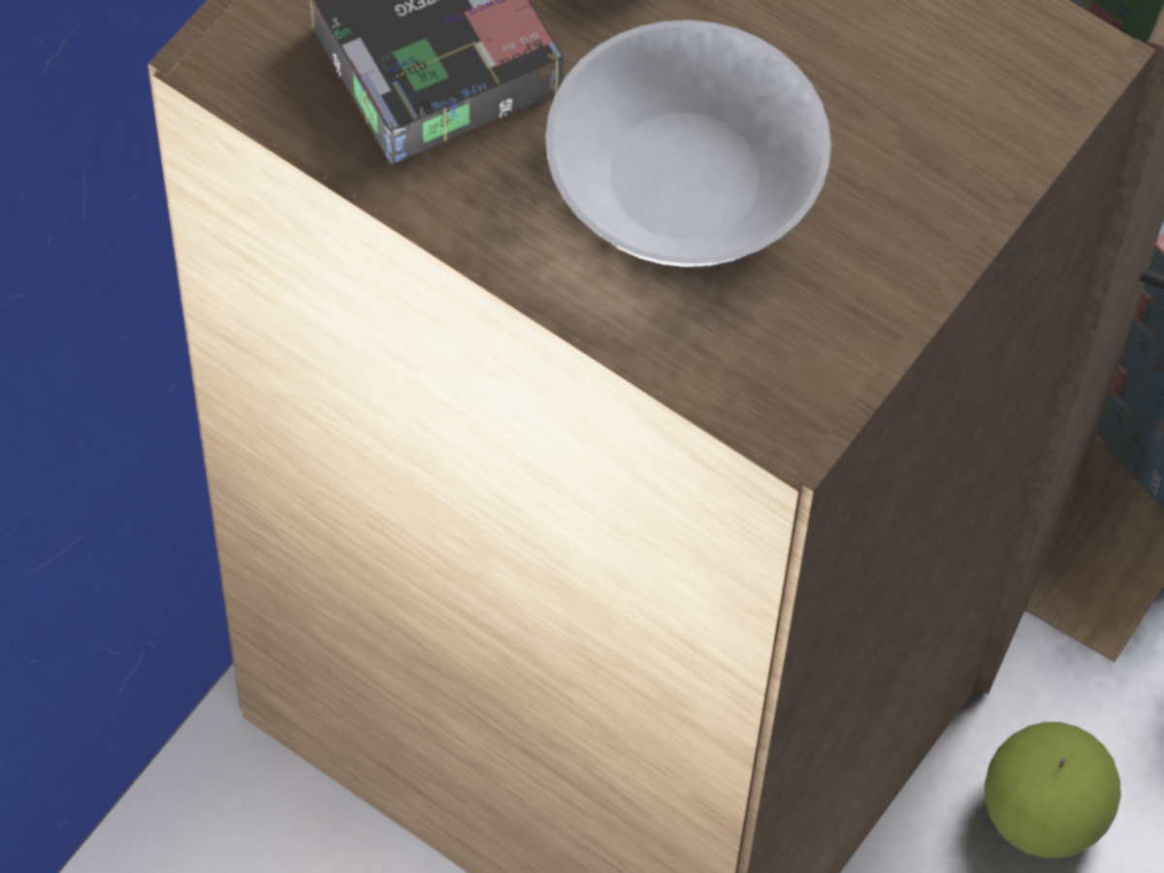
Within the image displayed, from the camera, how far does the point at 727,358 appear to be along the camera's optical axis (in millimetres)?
1576

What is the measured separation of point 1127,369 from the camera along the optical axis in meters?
2.253

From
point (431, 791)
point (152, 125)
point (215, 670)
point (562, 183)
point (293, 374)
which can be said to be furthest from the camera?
point (152, 125)

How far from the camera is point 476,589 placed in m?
1.855

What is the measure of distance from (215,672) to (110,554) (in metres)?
0.130

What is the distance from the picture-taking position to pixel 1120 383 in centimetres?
227.2

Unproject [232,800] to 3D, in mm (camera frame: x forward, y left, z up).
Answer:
(2227, 201, -209)

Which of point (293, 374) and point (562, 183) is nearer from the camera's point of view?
point (562, 183)

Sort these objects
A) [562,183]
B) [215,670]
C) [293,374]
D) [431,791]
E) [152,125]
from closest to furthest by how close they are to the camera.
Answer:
[562,183] → [293,374] → [431,791] → [215,670] → [152,125]

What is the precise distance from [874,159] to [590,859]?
0.566m

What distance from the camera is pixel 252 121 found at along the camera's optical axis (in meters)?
1.622

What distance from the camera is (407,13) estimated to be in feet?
5.304

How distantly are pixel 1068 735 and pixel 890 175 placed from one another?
0.649 meters

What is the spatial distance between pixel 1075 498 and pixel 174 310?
0.981m

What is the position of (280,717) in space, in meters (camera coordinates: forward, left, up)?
(2.204, 0.171, -0.160)

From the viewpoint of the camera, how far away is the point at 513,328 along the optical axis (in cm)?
159.9

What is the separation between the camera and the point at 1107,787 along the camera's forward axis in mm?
2178

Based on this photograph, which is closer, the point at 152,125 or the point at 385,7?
the point at 385,7

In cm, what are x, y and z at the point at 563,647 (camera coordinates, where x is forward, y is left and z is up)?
(184.3, 0.9, -10.0)

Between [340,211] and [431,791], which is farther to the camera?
[431,791]

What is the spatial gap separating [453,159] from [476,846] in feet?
2.113

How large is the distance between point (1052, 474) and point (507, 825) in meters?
0.355

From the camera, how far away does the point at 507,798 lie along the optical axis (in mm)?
2064
